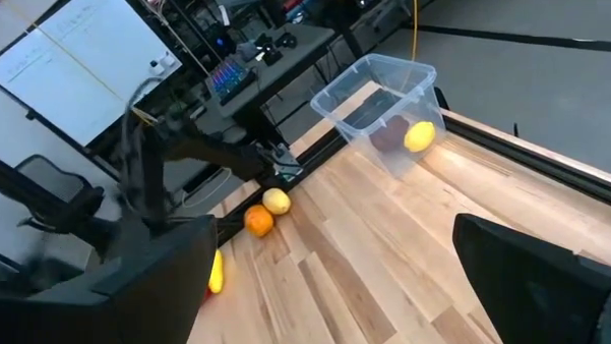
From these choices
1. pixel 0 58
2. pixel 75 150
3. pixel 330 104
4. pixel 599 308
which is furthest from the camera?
pixel 75 150

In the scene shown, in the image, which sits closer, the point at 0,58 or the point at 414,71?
the point at 414,71

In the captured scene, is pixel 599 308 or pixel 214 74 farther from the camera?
pixel 214 74

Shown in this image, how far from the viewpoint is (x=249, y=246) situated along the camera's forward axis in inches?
30.57

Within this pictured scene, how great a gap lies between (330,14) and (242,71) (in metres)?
1.89

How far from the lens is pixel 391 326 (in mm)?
468

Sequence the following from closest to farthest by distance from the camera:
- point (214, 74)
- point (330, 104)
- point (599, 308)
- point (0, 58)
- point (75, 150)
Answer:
point (599, 308) → point (330, 104) → point (214, 74) → point (0, 58) → point (75, 150)

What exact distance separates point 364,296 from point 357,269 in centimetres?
5.4

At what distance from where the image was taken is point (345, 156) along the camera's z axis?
2.648ft

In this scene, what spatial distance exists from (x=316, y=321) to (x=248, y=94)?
0.76 metres

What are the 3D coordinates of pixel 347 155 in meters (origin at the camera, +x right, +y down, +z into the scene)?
(0.102, -0.041, 0.804)

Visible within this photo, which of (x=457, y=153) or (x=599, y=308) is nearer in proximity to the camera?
(x=599, y=308)

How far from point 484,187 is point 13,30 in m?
3.36

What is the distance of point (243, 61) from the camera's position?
1264 mm

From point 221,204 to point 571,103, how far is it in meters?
1.71

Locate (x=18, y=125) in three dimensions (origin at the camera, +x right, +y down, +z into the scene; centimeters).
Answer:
(-236.6, -38.2, 273.3)

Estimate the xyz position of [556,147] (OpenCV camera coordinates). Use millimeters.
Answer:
(1137, -113, 1462)

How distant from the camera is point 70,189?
3.01m

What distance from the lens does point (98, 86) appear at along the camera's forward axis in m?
2.81

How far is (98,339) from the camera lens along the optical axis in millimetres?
56

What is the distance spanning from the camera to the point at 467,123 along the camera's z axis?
0.63 metres

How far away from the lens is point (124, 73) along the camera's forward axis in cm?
284.7

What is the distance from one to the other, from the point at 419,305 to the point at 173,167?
1036 millimetres
